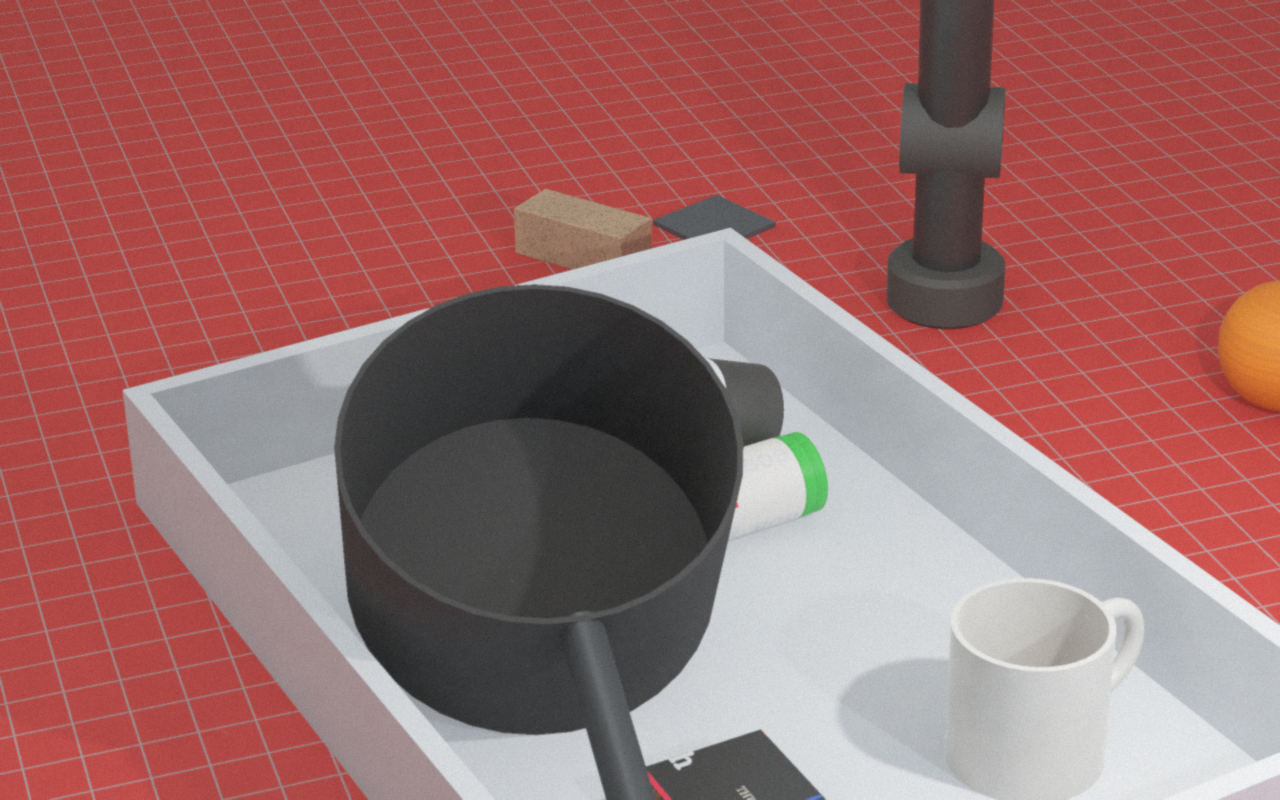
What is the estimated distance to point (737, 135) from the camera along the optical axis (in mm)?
2013

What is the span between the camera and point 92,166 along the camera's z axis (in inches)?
77.99

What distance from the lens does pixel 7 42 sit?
218.9cm

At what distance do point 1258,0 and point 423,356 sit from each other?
3.537ft

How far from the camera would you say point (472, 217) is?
1899 mm

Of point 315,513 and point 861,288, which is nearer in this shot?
point 315,513

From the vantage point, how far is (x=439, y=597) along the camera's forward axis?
1.281 meters

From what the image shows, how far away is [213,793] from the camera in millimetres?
1340

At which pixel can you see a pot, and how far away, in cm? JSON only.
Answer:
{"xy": [537, 512], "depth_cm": 144.4}

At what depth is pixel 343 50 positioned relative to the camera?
216.5 cm

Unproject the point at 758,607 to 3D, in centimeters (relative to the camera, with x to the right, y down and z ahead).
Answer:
(6.4, 11.1, 146.9)

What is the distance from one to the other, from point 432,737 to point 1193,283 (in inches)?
29.47

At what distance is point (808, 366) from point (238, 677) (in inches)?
16.25

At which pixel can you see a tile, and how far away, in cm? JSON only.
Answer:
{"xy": [713, 219], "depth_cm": 188.2}

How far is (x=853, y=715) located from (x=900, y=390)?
0.241m

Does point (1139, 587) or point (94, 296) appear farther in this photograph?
point (94, 296)

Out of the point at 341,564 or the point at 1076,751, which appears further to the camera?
the point at 341,564

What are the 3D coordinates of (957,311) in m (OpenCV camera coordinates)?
(0.202, -0.056, 1.736)

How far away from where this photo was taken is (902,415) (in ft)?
5.117
